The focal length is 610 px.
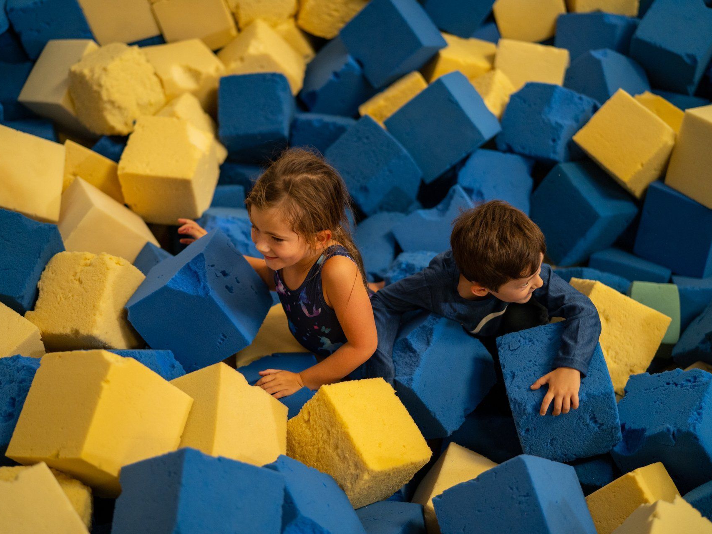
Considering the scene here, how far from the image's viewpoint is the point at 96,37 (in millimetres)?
3151

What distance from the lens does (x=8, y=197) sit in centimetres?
226

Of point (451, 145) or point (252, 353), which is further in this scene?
point (451, 145)

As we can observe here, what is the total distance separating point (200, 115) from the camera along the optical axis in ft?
10.1

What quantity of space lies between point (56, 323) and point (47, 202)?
622 mm

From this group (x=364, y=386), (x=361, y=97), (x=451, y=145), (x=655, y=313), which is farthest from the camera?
(x=361, y=97)

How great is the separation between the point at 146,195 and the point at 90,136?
64cm

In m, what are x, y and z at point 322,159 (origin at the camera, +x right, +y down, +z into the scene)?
(-0.11, -0.36, 2.05)

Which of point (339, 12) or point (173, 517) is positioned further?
point (339, 12)

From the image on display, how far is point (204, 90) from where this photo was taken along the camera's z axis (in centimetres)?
321

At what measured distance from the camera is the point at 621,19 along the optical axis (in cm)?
342

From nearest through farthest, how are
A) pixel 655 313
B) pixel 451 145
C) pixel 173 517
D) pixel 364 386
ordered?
pixel 173 517
pixel 364 386
pixel 655 313
pixel 451 145

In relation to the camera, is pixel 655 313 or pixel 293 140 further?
pixel 293 140

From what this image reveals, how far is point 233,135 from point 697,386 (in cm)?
224

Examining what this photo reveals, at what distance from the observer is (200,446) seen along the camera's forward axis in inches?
62.3

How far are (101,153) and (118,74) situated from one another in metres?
0.37

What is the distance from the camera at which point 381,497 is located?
1859mm

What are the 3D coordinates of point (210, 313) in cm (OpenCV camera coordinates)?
(-47, 15, 199)

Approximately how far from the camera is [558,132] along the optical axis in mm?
2878

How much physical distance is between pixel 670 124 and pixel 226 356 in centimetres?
237

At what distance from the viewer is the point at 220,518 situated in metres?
1.31

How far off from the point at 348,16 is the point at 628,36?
5.16 ft

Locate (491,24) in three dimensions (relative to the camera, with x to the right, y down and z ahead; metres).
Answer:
(0.83, -1.49, 3.79)
